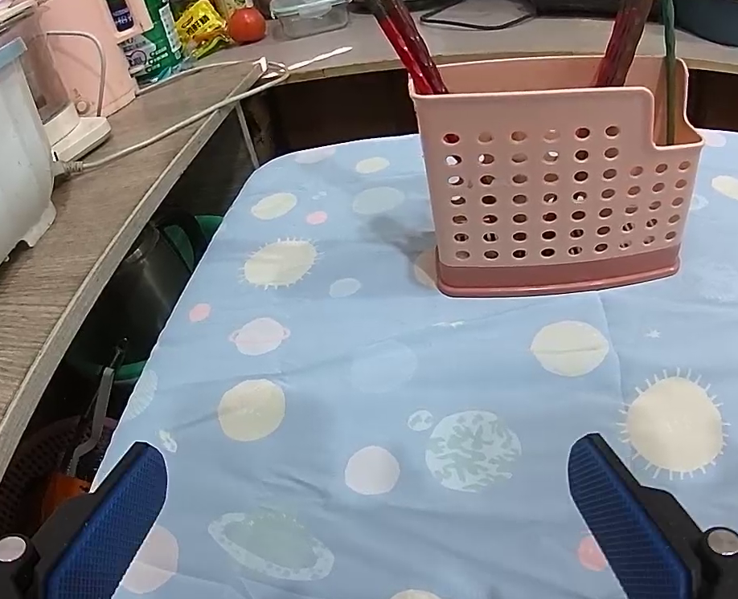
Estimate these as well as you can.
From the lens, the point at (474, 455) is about 0.253 m away.
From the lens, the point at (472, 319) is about 0.322 m away.
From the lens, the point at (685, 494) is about 0.206 m away.
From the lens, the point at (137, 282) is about 0.582 m away.
